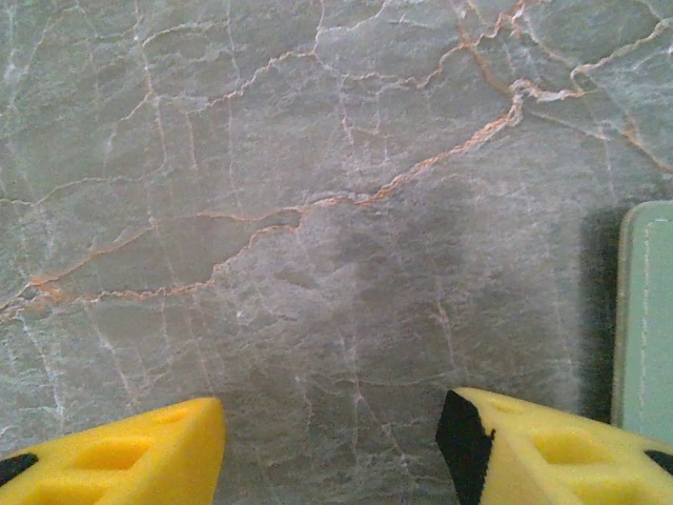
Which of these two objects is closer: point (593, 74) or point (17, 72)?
point (593, 74)

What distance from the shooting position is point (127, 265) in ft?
0.34

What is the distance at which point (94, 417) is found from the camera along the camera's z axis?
10.6cm

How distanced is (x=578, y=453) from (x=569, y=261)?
38mm

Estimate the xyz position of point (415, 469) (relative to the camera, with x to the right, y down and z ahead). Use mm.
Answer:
(19, 49, 94)

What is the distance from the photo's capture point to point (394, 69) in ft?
0.30

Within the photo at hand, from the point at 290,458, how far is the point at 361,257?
51 millimetres

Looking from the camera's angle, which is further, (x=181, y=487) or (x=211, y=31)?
(x=211, y=31)

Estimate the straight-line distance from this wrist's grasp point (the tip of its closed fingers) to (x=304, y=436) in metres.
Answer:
0.01

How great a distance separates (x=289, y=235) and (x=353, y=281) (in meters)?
0.02

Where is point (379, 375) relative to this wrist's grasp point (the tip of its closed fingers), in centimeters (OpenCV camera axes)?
(1.0, -0.7, 0.1)

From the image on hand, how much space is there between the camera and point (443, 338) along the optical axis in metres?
0.09

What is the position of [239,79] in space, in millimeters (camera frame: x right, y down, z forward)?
(-22, -41, 97)

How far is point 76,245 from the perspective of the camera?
105 mm

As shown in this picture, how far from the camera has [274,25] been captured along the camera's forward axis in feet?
0.31

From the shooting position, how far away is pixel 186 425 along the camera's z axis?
75 millimetres

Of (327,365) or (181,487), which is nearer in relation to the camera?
(181,487)

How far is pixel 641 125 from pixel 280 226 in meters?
0.08

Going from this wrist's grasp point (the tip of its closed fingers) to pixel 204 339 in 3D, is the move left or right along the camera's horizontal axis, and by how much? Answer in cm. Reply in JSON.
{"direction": "left", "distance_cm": 3.2}

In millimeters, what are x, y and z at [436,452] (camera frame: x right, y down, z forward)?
(24, 45, 93)

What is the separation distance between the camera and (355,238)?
0.308 feet

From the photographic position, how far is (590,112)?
0.281 ft

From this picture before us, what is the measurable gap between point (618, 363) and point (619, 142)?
0.05 metres

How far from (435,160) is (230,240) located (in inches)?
1.99
